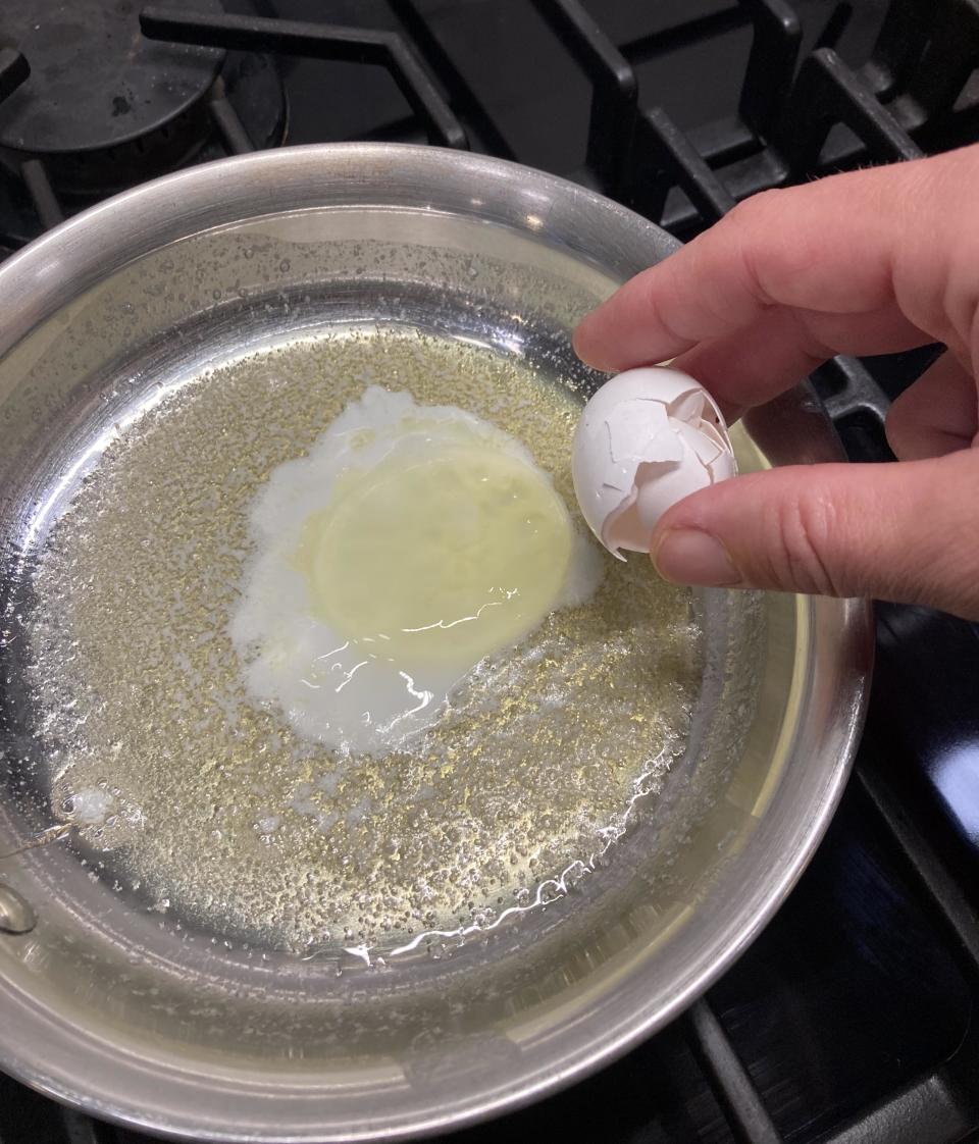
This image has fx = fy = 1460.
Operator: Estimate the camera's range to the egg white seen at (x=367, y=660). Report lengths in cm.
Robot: 39.0 cm, roughly.
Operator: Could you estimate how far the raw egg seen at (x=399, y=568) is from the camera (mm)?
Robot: The camera is 400 mm from the raw egg seen at (x=399, y=568).
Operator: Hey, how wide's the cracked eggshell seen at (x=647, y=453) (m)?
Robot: Approximately 0.046 m.
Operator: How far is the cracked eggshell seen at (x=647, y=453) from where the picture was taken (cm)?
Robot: The camera is 35.3 cm from the cracked eggshell seen at (x=647, y=453).
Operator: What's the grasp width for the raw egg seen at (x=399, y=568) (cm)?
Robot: My estimate is 9.9 cm.
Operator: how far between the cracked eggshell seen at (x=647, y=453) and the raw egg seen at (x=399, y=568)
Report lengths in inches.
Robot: The distance is about 3.3 in.
